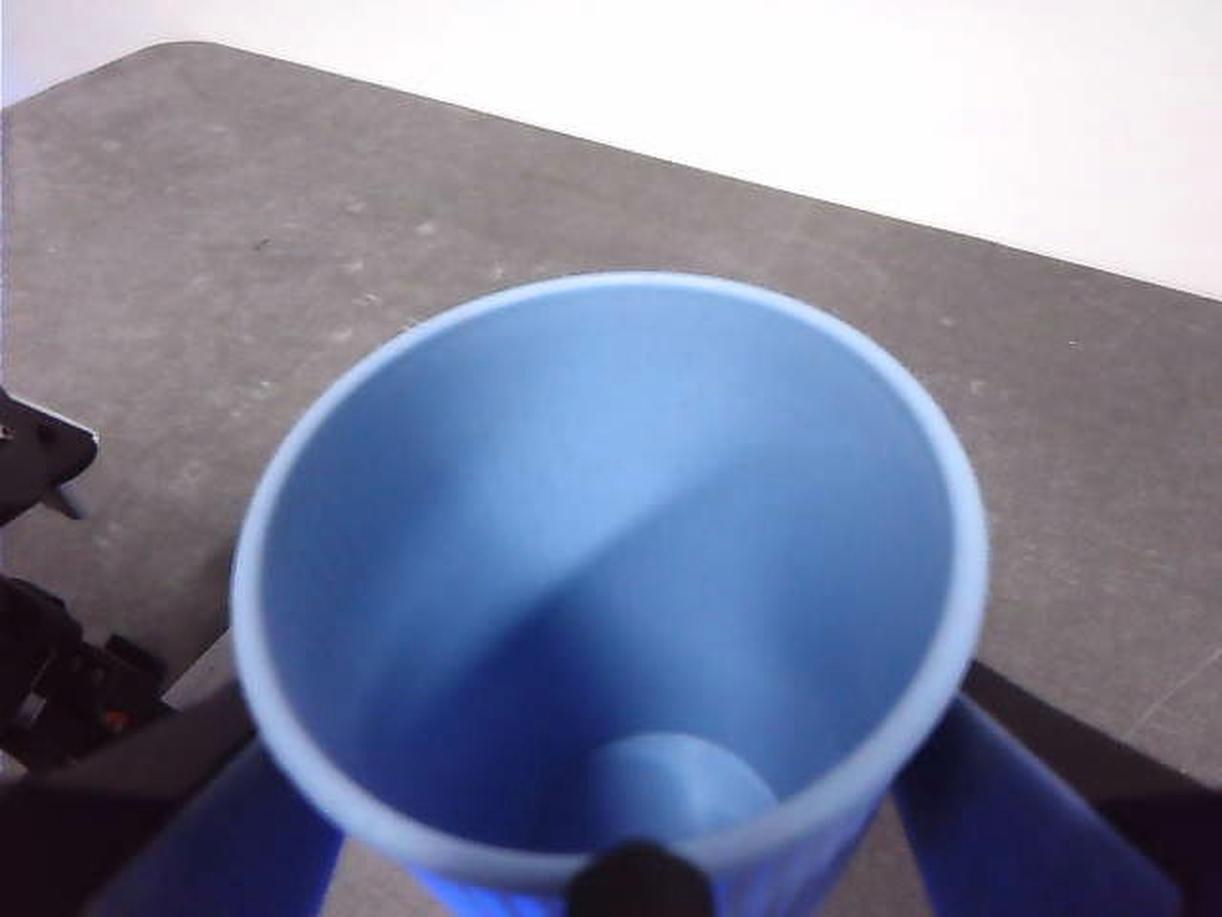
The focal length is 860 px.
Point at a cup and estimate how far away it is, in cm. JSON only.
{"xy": [613, 562], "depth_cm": 14.3}
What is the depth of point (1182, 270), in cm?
64.7
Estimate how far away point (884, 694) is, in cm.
10.5
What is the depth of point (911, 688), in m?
0.076
